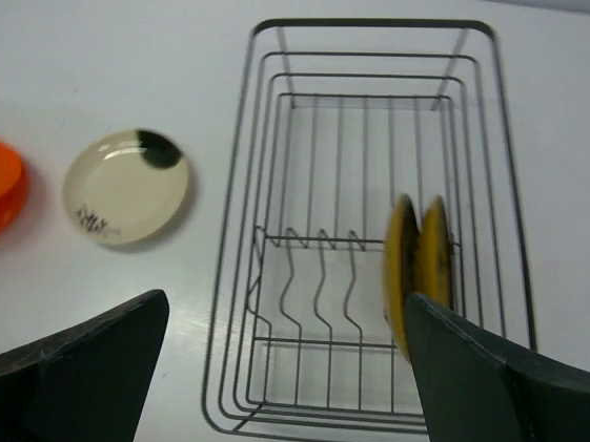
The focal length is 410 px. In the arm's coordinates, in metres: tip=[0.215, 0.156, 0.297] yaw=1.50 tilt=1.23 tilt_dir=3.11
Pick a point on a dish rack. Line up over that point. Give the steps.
Dish rack: pixel (364, 110)
Spot straight below the gripper: (324, 366)
Gap right in the image: about 0.054 m
Gap up in the image: about 0.312 m
Image right, in the arm's axes = (cos(yaw), sin(yaw)) = (cos(1.50), sin(1.50)) = (0.071, 0.997)
Image up, in the arm's axes = (-sin(yaw), cos(yaw)) = (-0.997, 0.071)
Move = gap right * image right + gap up * image up = 0.054 * (0.071, 0.997) + 0.312 * (-0.997, 0.071) = (-0.307, 0.076) m
Target = tip + move = (0.215, 0.156) + (-0.307, 0.076) = (-0.092, 0.232) m
Length of the move = sqrt((-0.307)^2 + 0.076^2) = 0.316 m
Lined up already (within 0.02 m)? 0.316 >= 0.02, so no
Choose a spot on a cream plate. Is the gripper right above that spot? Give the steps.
Cream plate: pixel (125, 186)
Spot straight below the gripper: (324, 366)
Gap right in the image: about -0.234 m
Gap up in the image: about 0.208 m
Image right, in the arm's axes = (cos(yaw), sin(yaw)) = (cos(1.50), sin(1.50)) = (0.071, 0.997)
Image up, in the arm's axes = (-sin(yaw), cos(yaw)) = (-0.997, 0.071)
Move = gap right * image right + gap up * image up = -0.234 * (0.071, 0.997) + 0.208 * (-0.997, 0.071) = (-0.224, -0.219) m
Target = tip + move = (0.215, 0.156) + (-0.224, -0.219) = (-0.009, -0.063) m
Length of the move = sqrt((-0.224)^2 + (-0.219)^2) = 0.313 m
Lined up (within 0.02 m)? 0.313 >= 0.02, so no
